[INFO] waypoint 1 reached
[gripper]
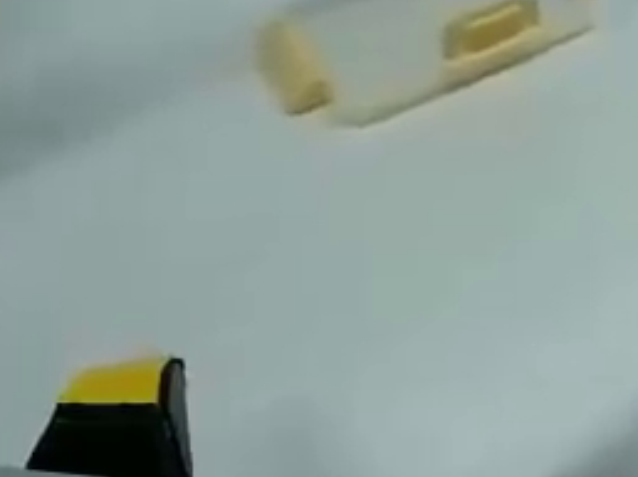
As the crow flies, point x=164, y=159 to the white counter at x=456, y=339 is 6.4 in.
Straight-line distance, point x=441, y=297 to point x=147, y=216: 5.4 in.
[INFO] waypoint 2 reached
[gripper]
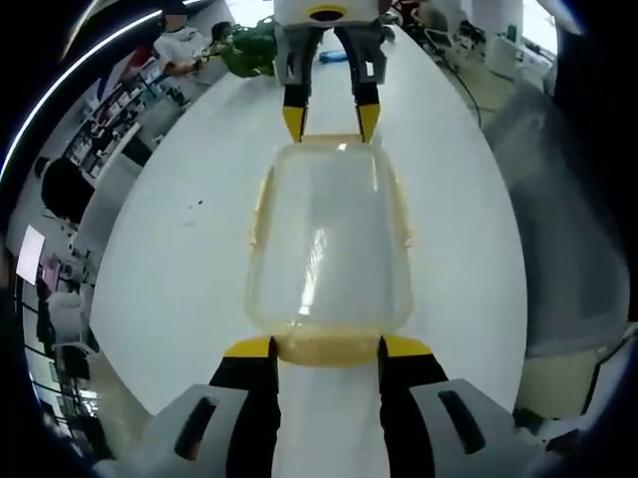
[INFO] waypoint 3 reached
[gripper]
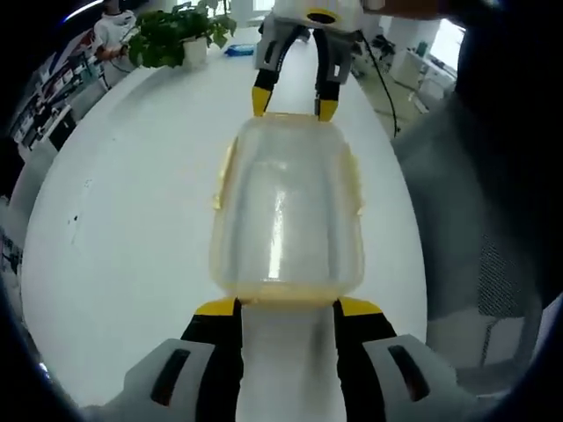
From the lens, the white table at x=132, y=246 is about 6.9 in away.
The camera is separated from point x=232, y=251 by 6.9 in.
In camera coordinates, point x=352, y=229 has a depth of 7.7 in.
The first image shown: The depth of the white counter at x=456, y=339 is 7.2 in.
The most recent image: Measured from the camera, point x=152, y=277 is 6.4 in away.
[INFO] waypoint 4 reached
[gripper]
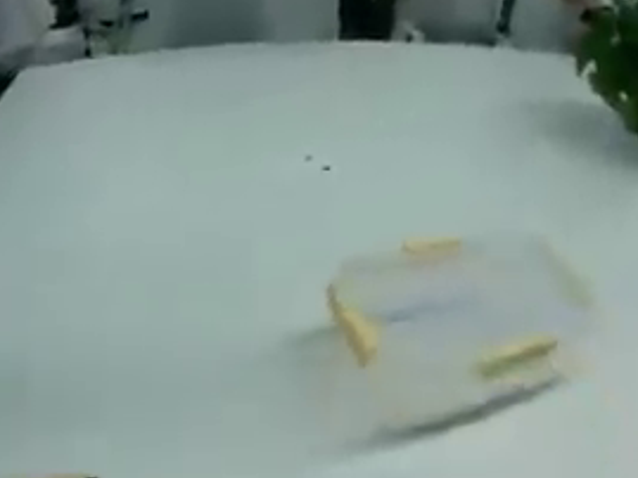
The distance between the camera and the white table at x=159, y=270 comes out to 16.8 in.
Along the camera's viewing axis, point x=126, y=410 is 12.2 in out.
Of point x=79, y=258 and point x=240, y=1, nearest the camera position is point x=79, y=258.
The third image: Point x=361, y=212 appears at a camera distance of 8.4 in.
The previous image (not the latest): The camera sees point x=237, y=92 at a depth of 13.3 in.
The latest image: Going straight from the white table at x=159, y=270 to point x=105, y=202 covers 5.5 in.
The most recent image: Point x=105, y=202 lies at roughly 20.0 in from the camera.
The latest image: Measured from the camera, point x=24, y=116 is 27.5 in away.
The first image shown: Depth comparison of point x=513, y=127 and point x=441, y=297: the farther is point x=513, y=127.
